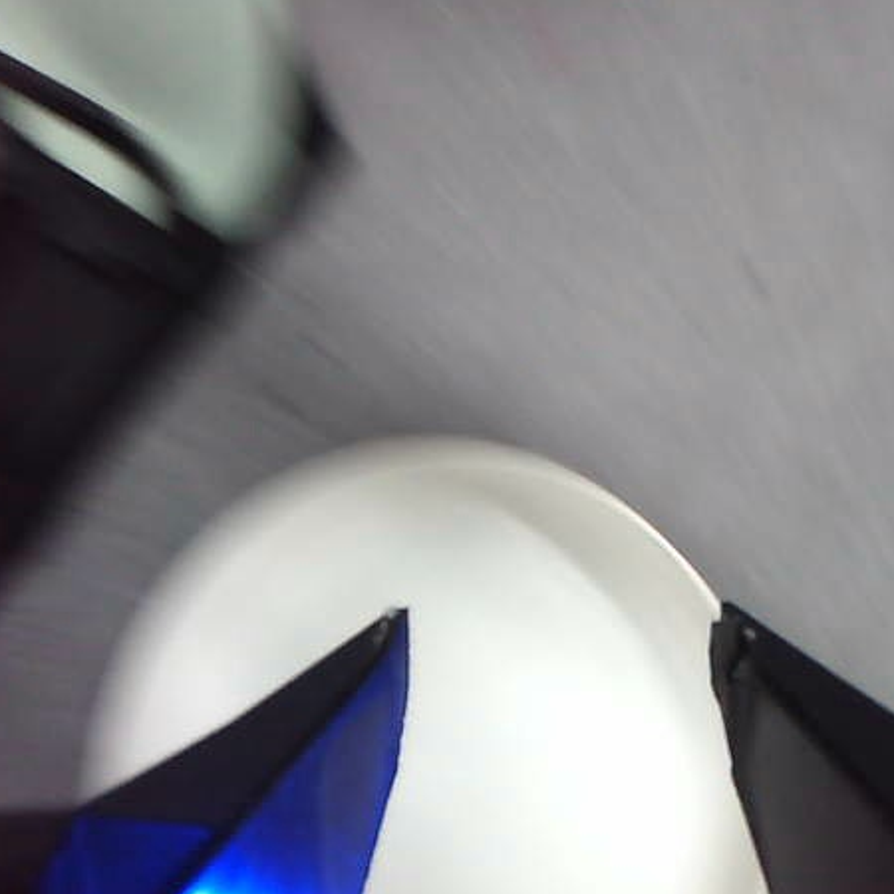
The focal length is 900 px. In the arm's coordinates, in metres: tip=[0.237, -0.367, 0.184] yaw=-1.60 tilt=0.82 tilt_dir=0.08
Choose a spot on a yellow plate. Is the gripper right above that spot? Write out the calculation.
Yellow plate: at (447, 553)
Spot straight below the gripper: (629, 775)
Offset right in the picture ≈ -0.061 m
Offset up in the picture ≈ 0.074 m
Picture right, in the arm's axes = (cos(yaw), sin(yaw)) = (cos(-1.60), sin(-1.60)) = (-0.029, -1.000)
Picture up, in the arm's axes = (-sin(yaw), cos(yaw)) = (1.000, -0.029)
Move = offset right × picture right + offset up × picture up = -0.061 × (-0.029, -1.000) + 0.074 × (1.000, -0.029) = (0.076, 0.059) m
New position = tip + move = (0.237, -0.367) + (0.076, 0.059) = (0.313, -0.308) m
Distance to move = √(0.076² + 0.059²) = 0.096 m
Lined up (within 0.02 m)? 0.096 ≥ 0.02, so no
